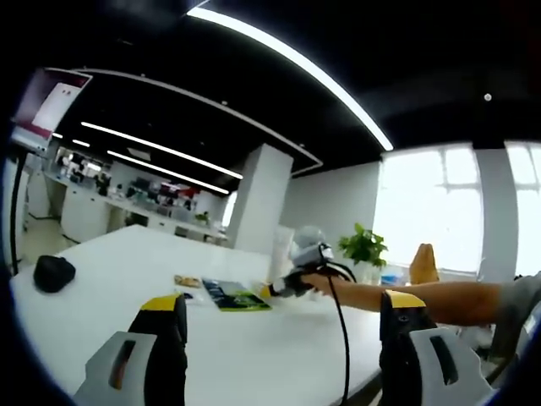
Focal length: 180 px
**Question:** What depth does the camera see pixel (226, 287) at?
Options: 1.3 feet | 0.3 feet | 0.6 feet
**Answer:** 1.3 feet

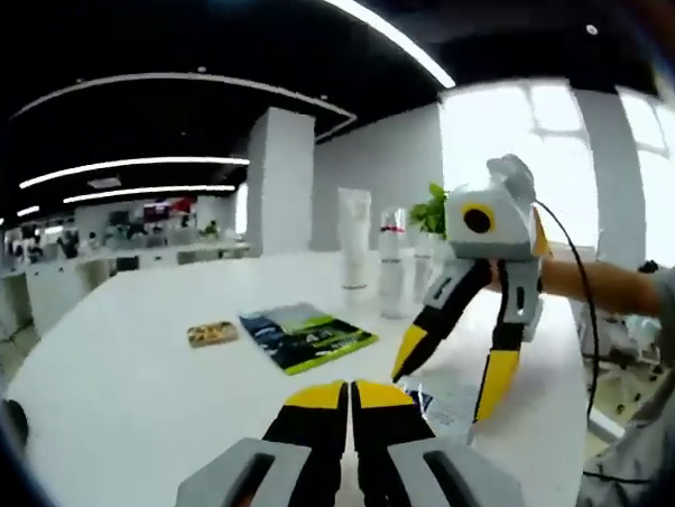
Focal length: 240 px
**Question:** What depth does the camera see pixel (183, 372) at?
Options: 0.5 feet | 1.1 feet | 2.3 feet
**Answer:** 0.5 feet

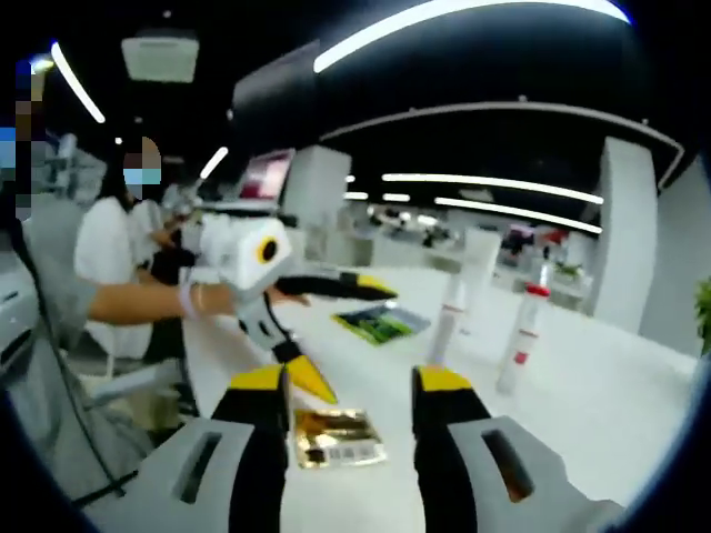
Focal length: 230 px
**Question:** What depth does the camera see pixel (292, 233) at?
Options: 13.2 feet | 4.6 feet | 22.5 feet | 7.8 feet
**Answer:** 7.8 feet

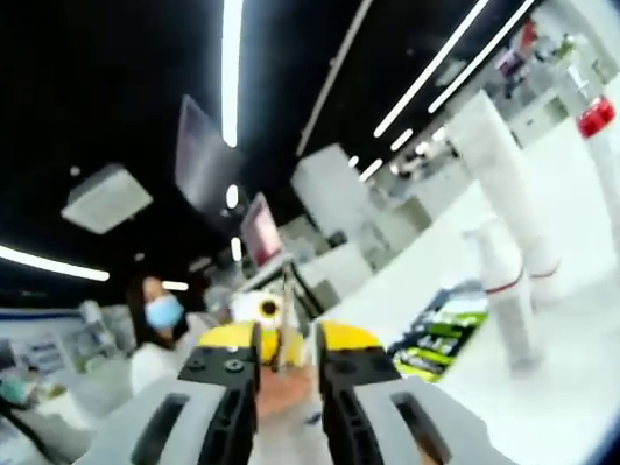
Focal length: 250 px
**Question:** What depth does the camera see pixel (213, 56) at?
Options: 5.8 feet | 16.5 feet | 9.8 feet | 3.5 feet
**Answer:** 5.8 feet

